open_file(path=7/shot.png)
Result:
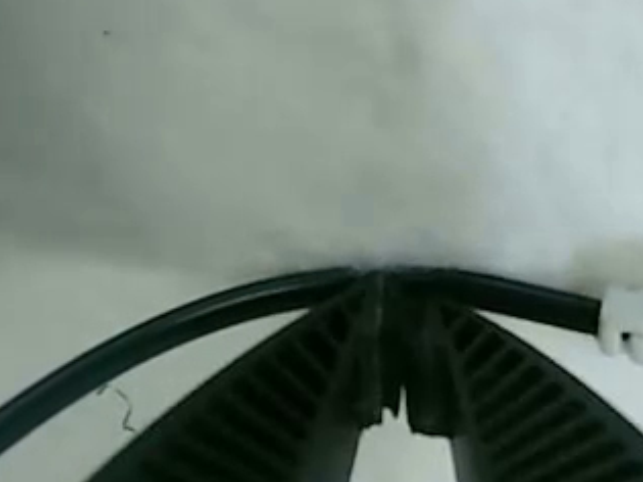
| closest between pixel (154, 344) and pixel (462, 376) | pixel (462, 376) |
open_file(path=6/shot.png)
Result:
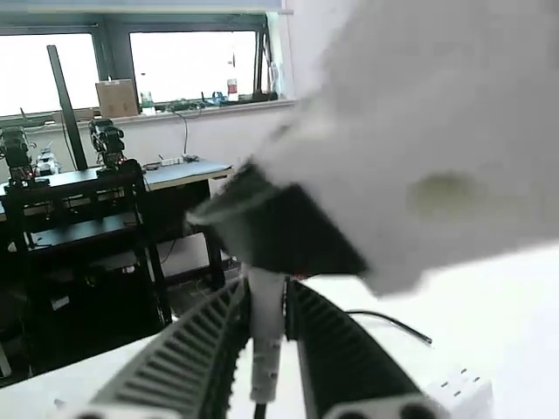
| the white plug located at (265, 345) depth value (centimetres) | 11.9 |
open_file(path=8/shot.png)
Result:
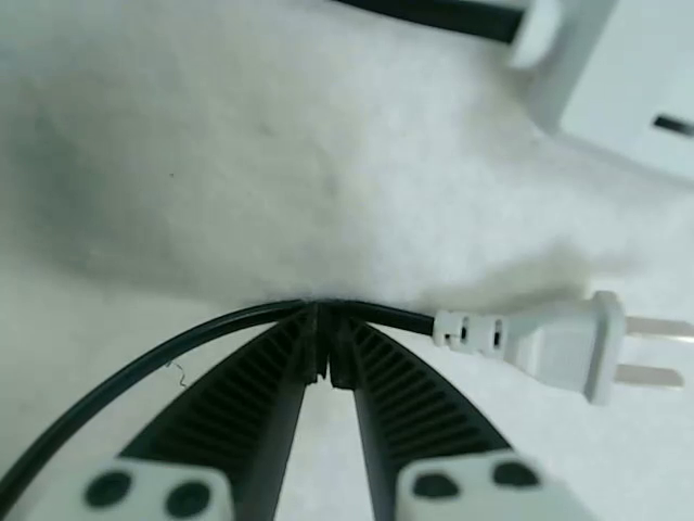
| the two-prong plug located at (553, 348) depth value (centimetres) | 13.0 |
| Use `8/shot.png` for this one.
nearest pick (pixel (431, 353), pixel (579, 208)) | pixel (579, 208) |
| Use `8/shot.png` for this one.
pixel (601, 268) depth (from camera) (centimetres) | 14.0 |
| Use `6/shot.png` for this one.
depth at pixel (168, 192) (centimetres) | 169.0 |
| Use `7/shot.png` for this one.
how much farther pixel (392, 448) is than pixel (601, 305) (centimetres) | 2.3 |
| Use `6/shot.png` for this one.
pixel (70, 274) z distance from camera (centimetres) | 139.6 |
